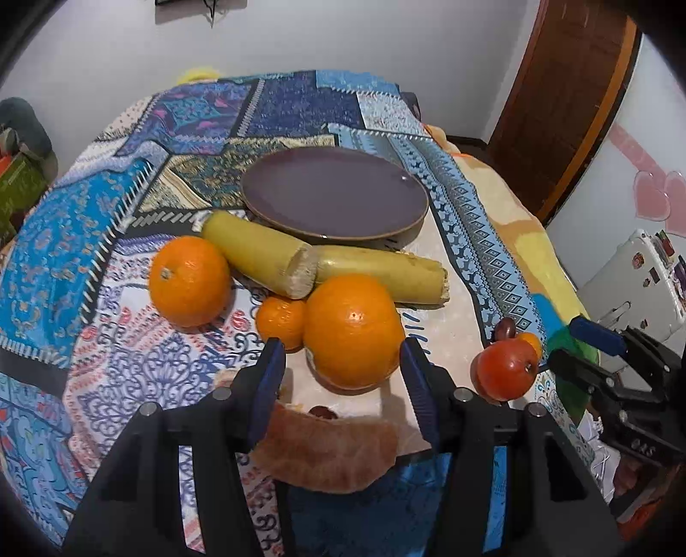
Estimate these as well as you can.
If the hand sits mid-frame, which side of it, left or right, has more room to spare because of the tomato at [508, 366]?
Left
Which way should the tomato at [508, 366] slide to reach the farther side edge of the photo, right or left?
Left
